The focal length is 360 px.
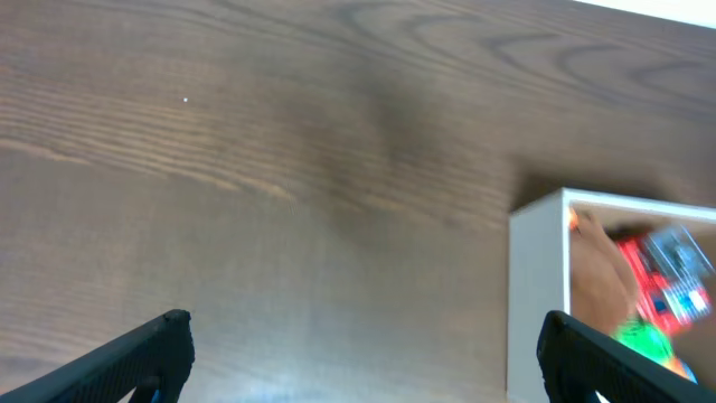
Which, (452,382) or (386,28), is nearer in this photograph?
(452,382)

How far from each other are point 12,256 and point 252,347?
248mm

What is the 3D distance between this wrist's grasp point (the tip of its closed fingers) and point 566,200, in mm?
279

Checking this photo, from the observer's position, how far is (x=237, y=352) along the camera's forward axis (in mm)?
348

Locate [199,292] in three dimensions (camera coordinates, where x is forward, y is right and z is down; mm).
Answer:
(358, -159, 89)

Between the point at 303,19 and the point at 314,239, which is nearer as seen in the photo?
the point at 314,239

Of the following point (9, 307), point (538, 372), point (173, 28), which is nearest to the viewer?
point (538, 372)

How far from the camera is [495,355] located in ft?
1.214

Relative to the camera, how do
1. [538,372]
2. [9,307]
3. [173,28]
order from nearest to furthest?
[538,372], [9,307], [173,28]

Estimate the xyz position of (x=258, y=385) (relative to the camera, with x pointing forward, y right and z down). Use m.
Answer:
(0.342, -0.096, 0.173)

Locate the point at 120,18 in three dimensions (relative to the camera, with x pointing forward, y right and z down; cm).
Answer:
(42.7, -28.5, -21.8)

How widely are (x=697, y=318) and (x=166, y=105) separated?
25.15 inches

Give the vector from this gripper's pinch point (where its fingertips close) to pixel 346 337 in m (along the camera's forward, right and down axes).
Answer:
(0.265, -0.013, 0.100)

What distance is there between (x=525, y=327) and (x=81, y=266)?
17.12 inches

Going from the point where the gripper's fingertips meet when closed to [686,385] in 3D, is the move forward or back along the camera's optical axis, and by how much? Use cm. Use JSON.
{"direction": "back", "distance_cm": 3.6}

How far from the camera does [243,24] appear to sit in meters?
0.440

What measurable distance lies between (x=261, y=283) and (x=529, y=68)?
417mm

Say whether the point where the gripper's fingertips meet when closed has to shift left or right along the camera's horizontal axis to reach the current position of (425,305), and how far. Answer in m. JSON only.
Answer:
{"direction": "right", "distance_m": 0.069}

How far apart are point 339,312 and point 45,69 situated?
42.2cm

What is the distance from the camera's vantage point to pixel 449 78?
1.467 feet

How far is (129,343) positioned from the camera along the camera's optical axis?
7.4 cm

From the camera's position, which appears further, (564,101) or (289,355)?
(564,101)

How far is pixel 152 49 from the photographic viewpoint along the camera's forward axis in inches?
16.54

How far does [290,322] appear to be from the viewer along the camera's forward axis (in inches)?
14.12

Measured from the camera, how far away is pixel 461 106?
1.439ft

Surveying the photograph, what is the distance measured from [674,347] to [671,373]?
45.0 cm

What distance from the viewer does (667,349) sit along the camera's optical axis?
1.066 ft
